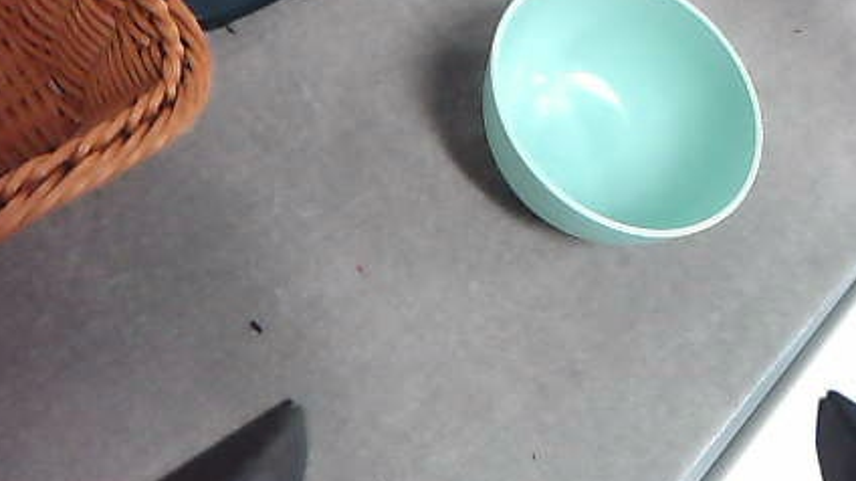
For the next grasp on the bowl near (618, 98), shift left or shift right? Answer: right
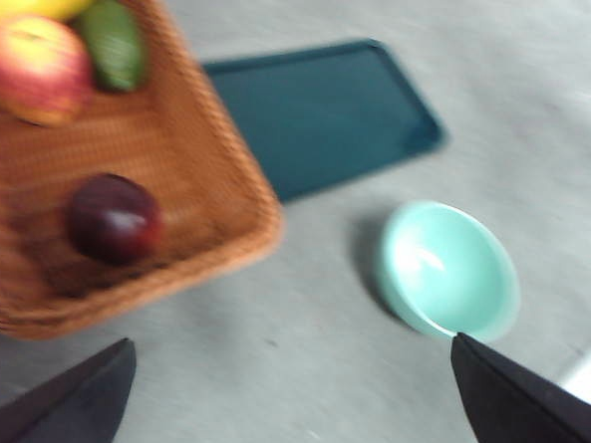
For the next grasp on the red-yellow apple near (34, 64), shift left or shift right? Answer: left
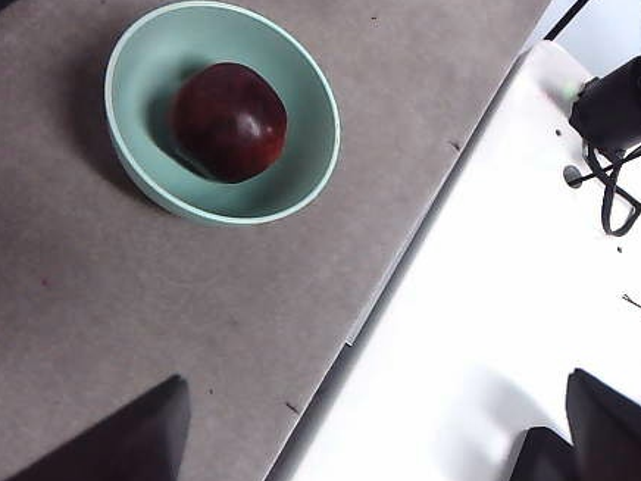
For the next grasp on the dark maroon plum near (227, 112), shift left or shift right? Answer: left
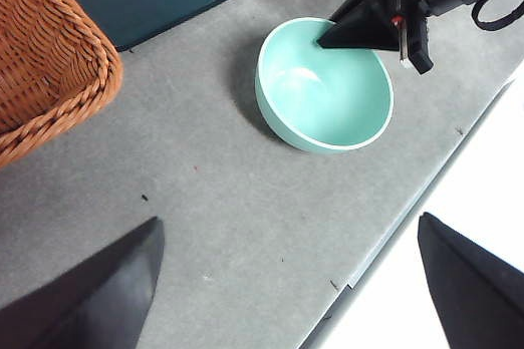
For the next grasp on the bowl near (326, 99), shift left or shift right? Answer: right
